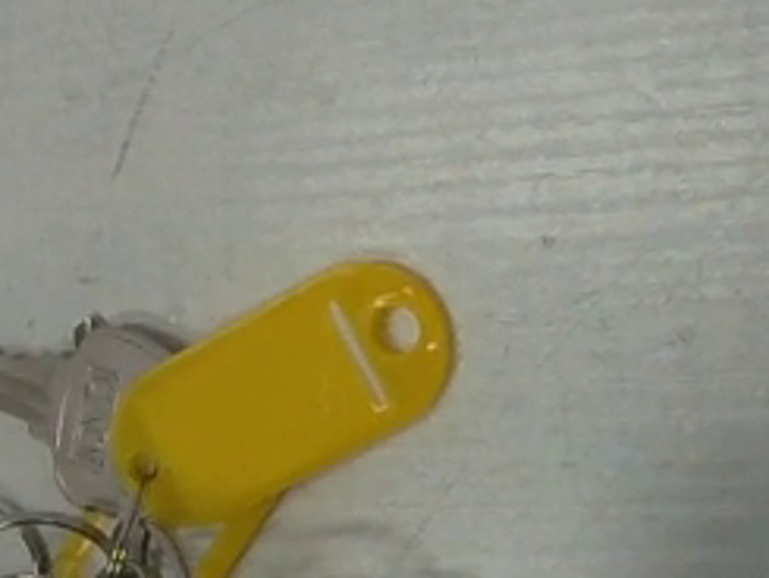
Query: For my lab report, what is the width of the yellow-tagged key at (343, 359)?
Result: 2.0 cm
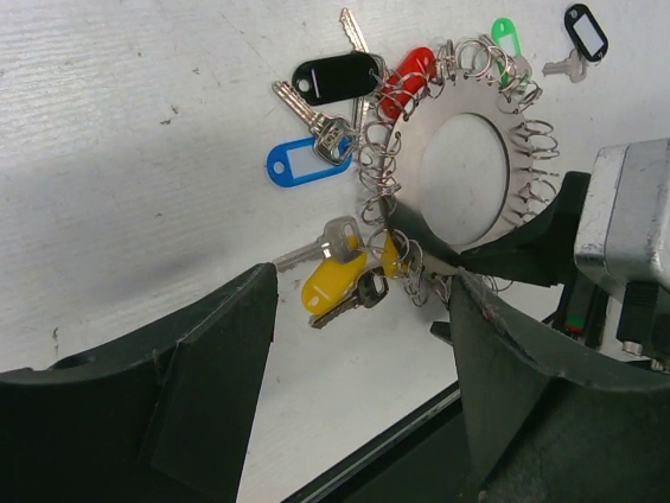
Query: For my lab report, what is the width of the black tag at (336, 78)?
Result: 2.2 cm
